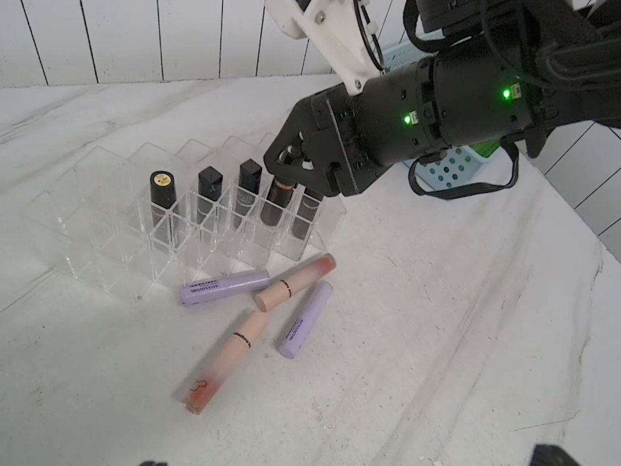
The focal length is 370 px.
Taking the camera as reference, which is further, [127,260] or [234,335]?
[127,260]

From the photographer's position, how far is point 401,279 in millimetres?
419

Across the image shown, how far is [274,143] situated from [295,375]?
18.5 cm

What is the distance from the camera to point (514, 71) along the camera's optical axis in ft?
0.557

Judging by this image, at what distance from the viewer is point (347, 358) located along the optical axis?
34.9 centimetres

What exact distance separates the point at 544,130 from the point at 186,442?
30.0cm

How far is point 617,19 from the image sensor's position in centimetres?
15.4

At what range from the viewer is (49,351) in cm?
28.8

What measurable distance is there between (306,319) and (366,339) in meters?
0.067

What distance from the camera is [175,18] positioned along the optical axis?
1.568 ft

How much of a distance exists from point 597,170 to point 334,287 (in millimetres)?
528

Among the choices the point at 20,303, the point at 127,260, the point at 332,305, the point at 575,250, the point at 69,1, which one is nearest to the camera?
the point at 20,303

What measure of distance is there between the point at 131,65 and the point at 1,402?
1.231ft

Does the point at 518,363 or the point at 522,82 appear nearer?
the point at 522,82

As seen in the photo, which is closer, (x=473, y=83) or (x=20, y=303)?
(x=473, y=83)

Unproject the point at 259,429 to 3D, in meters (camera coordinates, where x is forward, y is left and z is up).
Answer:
(0.294, 0.040, -0.148)

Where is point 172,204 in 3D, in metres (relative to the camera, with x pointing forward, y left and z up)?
(0.324, 0.115, 0.021)

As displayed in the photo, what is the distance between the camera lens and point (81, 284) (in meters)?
0.322

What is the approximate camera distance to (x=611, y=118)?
16.4 centimetres

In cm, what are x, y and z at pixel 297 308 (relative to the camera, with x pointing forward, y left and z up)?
(36.1, 1.1, -6.9)

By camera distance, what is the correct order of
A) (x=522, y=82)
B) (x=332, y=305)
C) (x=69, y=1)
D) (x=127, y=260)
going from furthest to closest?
(x=69, y=1), (x=332, y=305), (x=127, y=260), (x=522, y=82)

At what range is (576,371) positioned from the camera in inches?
16.32

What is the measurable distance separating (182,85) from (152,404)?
0.368 meters
